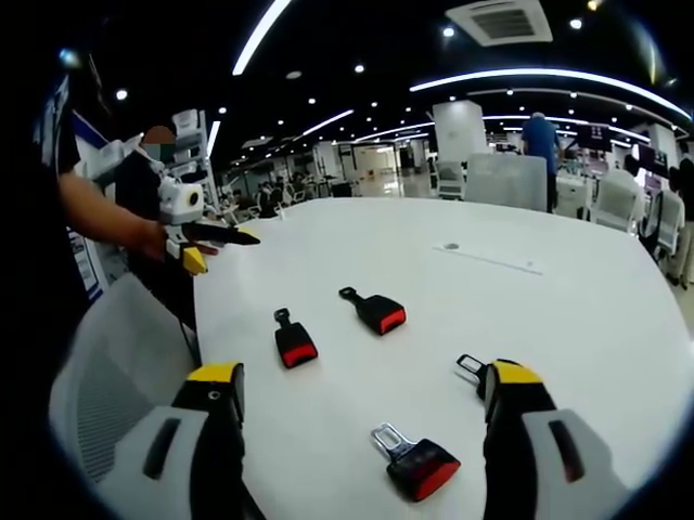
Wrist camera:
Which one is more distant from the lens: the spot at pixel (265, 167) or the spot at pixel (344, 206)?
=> the spot at pixel (265, 167)
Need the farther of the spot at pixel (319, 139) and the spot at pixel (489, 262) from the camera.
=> the spot at pixel (319, 139)
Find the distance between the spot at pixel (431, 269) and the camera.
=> 47 cm
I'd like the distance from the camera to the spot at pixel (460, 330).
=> 29 cm
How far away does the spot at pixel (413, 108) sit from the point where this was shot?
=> 478 cm
